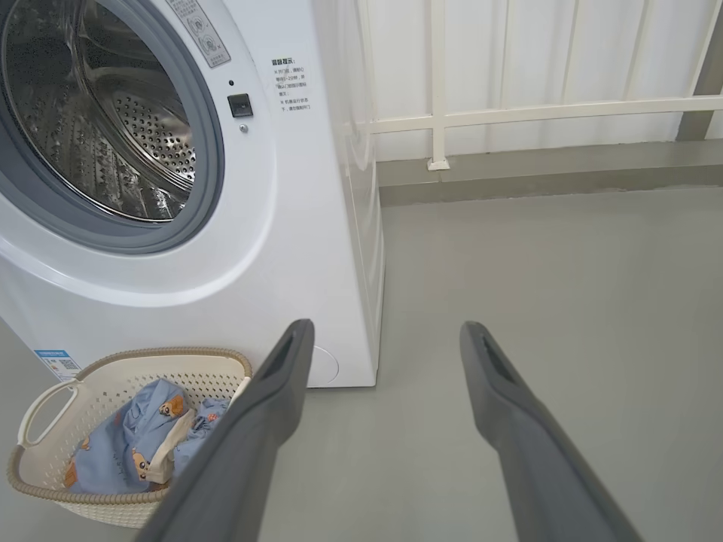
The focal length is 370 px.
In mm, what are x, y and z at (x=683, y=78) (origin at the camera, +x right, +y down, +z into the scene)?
(954, -572, 1036)

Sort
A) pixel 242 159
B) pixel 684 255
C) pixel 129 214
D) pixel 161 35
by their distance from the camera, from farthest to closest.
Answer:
pixel 684 255 → pixel 129 214 → pixel 242 159 → pixel 161 35

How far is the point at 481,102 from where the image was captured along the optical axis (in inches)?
45.17

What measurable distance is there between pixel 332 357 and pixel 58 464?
0.382 metres

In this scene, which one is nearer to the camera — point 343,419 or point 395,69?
point 343,419

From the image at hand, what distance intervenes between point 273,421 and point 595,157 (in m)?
1.365

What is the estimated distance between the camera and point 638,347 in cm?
60.6

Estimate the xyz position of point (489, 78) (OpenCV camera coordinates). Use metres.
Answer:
(0.389, -0.582, 1.109)

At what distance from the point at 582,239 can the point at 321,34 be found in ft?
2.702

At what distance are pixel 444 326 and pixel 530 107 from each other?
0.789 m

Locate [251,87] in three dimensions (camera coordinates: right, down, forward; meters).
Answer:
(-0.106, -0.178, 0.363)

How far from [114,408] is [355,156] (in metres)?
0.523

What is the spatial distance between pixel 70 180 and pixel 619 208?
1.212 metres

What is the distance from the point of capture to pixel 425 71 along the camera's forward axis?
3.576 feet

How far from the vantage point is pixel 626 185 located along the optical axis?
1.072 metres

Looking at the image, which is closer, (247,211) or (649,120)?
(247,211)

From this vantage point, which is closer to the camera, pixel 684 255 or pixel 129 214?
pixel 129 214

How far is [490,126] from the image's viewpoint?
1238mm

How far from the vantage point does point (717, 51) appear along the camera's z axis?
3.192ft

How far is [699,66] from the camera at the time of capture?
1.006 m

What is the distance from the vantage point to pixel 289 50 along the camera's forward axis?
1.088 ft

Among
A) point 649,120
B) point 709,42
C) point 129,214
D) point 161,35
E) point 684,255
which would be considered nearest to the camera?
point 161,35

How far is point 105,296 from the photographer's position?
53.0 centimetres
